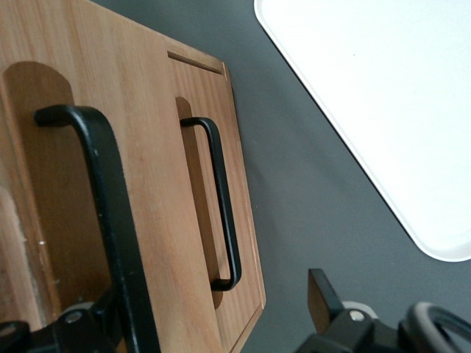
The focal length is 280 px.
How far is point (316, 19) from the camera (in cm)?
31.9
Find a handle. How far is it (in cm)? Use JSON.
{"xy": [90, 124], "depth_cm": 11.4}
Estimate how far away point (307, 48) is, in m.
0.328
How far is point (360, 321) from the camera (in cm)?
9.2
